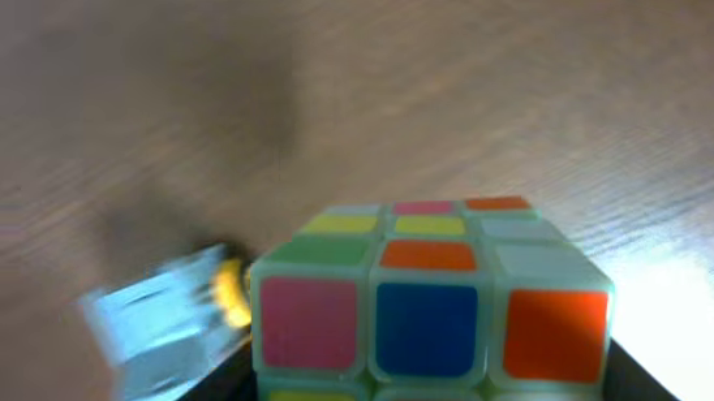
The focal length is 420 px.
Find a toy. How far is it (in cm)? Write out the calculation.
Location: (433, 302)
Opposite edges: (253, 307), (611, 307)
Size in the image = 611 − 253 = 358 px
Actual size ≈ 5.6 cm
Depth = focal length × actual size ÷ size in the image = 420 × 5.6 ÷ 358 = 6.6 cm
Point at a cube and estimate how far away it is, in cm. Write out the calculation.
Location: (310, 275)
Opposite edges: (253, 302), (366, 308)
Size in the image = √((366 − 253)² + (308 − 302)²) = 113 px
Actual size ≈ 1.8 cm
Depth = focal length × actual size ÷ size in the image = 420 × 1.8 ÷ 113 = 6.7 cm
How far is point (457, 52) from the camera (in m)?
0.240
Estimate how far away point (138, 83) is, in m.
0.244
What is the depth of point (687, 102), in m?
0.242
